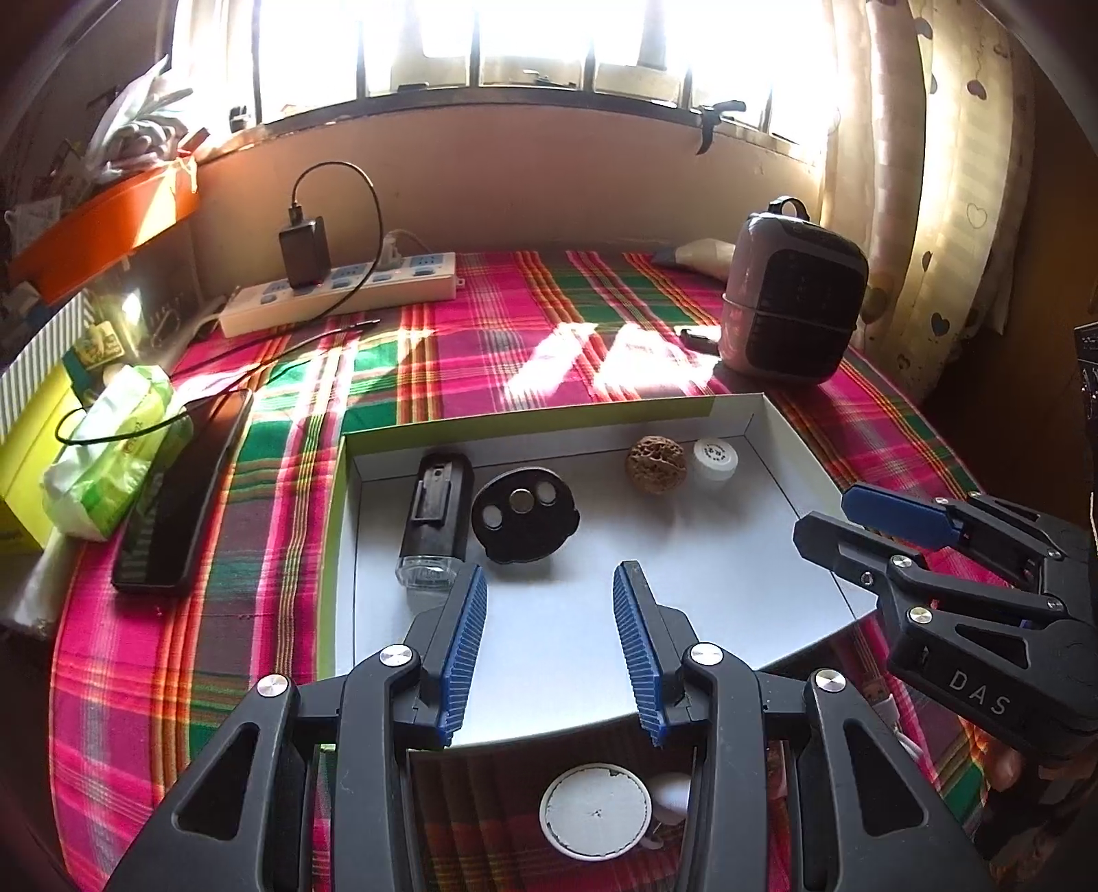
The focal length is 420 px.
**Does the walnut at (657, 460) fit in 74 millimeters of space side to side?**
yes

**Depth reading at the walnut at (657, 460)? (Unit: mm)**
203 millimeters

